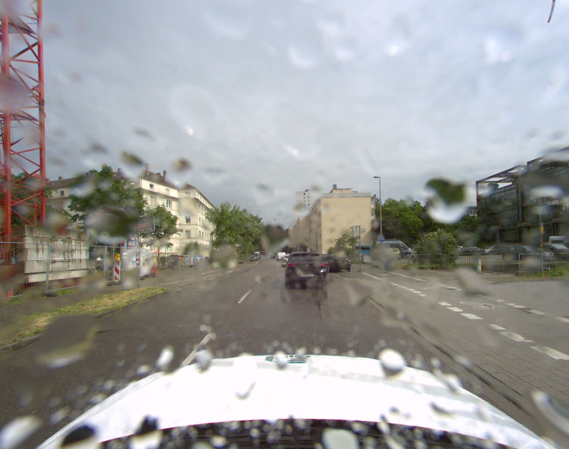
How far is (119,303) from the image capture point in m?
8.50

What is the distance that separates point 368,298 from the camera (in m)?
8.33

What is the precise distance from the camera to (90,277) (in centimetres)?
1585

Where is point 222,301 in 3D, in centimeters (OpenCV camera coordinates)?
(-196, 242, 868)

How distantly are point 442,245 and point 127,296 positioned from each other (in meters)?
20.7

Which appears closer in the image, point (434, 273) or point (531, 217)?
point (434, 273)

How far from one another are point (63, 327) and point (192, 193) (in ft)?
194

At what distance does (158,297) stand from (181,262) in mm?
25501

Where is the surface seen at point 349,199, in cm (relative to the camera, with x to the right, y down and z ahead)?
(1613, -595, 6972)

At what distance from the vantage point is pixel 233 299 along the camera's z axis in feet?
29.8

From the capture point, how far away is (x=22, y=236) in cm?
1189

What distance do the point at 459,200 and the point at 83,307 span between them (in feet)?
269

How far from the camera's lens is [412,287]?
34.7 ft

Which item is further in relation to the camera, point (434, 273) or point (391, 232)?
point (391, 232)

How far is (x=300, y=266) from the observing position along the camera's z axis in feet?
35.3

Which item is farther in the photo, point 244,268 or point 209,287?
point 244,268

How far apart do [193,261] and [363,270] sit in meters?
23.7

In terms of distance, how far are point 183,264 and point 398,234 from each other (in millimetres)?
50469

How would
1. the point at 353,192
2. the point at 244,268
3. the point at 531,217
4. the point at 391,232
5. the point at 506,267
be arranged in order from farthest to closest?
1. the point at 353,192
2. the point at 391,232
3. the point at 531,217
4. the point at 244,268
5. the point at 506,267

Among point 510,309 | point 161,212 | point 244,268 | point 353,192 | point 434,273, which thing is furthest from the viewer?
point 353,192

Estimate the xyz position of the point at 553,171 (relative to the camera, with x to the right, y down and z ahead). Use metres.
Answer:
(45.28, -8.55, 47.96)

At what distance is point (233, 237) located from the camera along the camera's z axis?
48707 millimetres

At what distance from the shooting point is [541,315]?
571 centimetres
